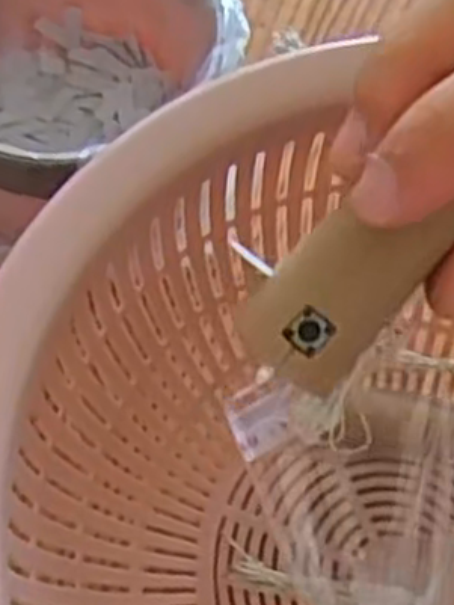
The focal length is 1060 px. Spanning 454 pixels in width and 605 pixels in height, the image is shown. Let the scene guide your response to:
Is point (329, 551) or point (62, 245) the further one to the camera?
point (329, 551)

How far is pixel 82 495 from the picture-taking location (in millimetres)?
331

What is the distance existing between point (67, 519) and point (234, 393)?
8.3cm

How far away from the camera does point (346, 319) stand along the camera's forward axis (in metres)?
0.172

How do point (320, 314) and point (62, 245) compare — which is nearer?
point (320, 314)

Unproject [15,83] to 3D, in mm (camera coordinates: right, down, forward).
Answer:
(-90, -93, 444)

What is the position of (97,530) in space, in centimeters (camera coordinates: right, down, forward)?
(-4.2, 7.3, 33.5)

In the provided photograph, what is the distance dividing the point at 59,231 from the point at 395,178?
153 millimetres

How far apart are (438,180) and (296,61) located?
0.167 meters

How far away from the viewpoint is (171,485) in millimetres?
364

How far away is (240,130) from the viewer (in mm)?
308

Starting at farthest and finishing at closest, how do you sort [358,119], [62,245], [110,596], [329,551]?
[329,551] > [110,596] > [62,245] > [358,119]

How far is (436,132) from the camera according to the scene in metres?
0.155

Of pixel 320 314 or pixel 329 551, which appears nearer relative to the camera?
pixel 320 314

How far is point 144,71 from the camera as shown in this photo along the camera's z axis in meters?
0.444

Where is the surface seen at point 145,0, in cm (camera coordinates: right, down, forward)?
(-3.3, -12.2, 42.6)

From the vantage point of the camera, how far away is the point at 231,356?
0.376 metres

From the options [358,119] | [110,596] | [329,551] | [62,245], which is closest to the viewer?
[358,119]

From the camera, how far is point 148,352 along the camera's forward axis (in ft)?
1.152

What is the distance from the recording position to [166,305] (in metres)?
0.347

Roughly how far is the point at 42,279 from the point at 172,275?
0.063 meters

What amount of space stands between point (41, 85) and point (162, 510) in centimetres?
19.4

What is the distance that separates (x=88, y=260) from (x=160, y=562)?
117 millimetres
